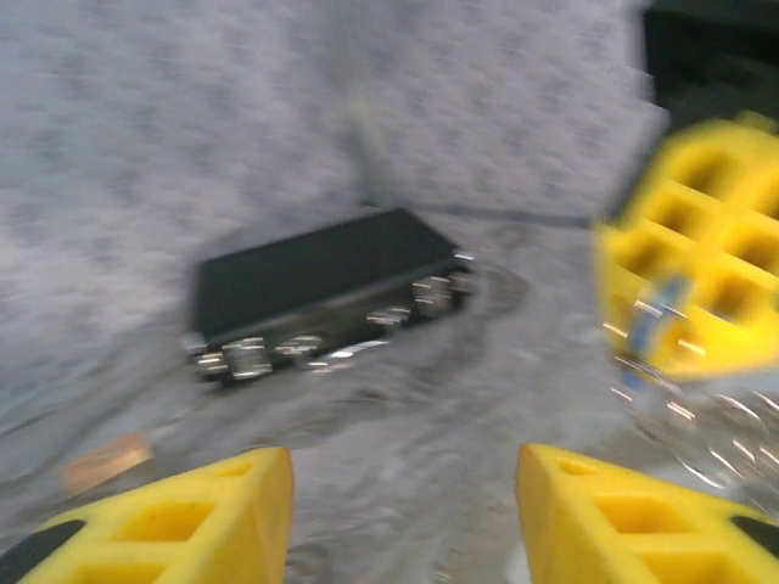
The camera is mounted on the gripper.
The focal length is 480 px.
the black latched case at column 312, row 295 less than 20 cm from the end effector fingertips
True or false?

False

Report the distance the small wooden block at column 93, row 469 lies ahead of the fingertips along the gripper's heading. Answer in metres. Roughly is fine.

0.22 m from the fingertips.

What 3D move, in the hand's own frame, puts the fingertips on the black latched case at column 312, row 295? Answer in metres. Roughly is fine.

Move the gripper 0.09 m left, 0.14 m down and 0.36 m forward.

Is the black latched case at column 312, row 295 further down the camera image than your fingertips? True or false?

False.

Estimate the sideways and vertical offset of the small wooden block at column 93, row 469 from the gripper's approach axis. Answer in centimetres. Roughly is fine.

Aligning the claw with the small wooden block at column 93, row 469 in the end effector's frame takes 26 cm left and 23 cm down.

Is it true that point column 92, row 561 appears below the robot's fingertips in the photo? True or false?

True.

